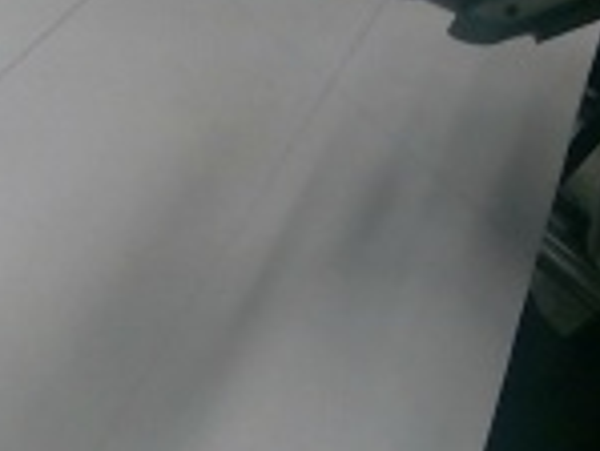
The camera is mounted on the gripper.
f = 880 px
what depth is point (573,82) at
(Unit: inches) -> Maybe 18.4 in.
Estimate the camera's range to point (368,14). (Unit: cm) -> Around 39.6 cm.
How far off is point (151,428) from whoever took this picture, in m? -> Point (151,428) sits about 0.244 m away.
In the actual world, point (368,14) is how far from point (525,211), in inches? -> The distance is about 4.2 in.
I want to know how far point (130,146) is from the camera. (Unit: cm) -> Depth: 28.5 cm.
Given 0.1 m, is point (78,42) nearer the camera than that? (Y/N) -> N.
